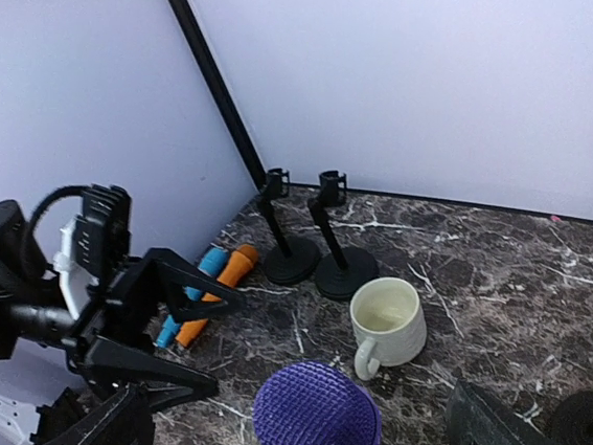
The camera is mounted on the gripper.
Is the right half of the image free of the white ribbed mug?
no
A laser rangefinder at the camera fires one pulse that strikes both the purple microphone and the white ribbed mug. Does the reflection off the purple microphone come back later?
no
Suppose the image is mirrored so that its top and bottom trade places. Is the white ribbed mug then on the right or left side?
right
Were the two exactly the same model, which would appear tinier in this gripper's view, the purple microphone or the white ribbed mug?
the white ribbed mug
